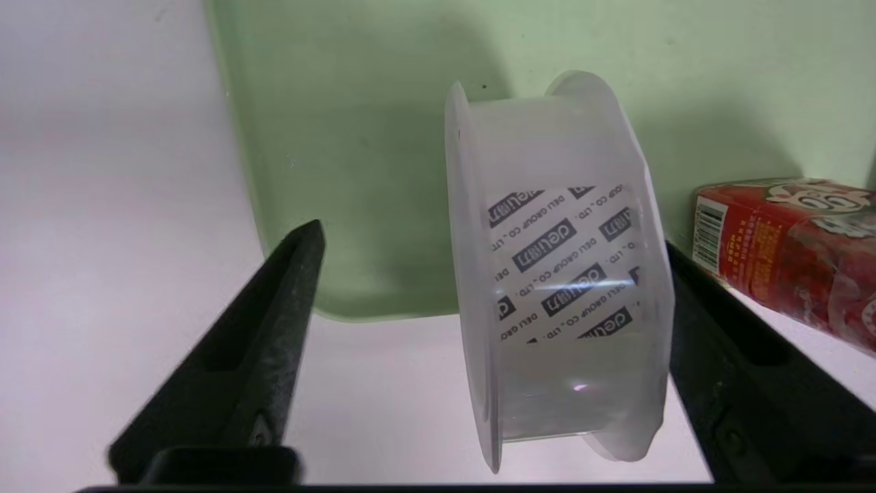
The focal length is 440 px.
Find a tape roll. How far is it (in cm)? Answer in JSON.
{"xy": [561, 262], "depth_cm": 8.7}
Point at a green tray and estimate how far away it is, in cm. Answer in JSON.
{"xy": [740, 77], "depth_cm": 16.3}
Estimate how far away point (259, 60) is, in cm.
15.4
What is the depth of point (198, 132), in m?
0.163
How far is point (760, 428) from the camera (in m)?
0.074
